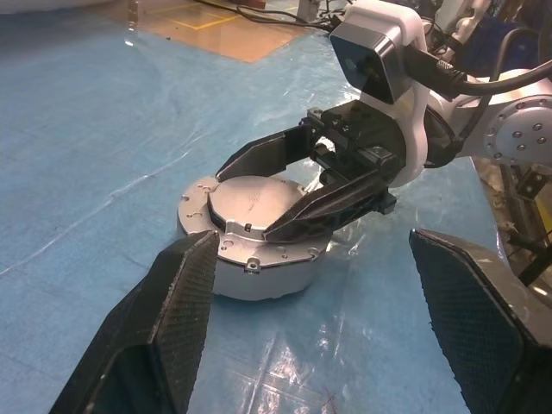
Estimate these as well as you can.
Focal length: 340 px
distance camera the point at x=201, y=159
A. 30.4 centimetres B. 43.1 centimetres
A
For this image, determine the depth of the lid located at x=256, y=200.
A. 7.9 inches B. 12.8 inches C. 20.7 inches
A
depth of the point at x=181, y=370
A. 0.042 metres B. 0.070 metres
B
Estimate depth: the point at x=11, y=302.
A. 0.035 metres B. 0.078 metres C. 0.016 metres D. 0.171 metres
D
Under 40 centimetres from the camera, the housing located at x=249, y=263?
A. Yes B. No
A
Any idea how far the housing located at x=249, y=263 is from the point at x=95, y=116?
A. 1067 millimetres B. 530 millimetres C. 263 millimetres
C
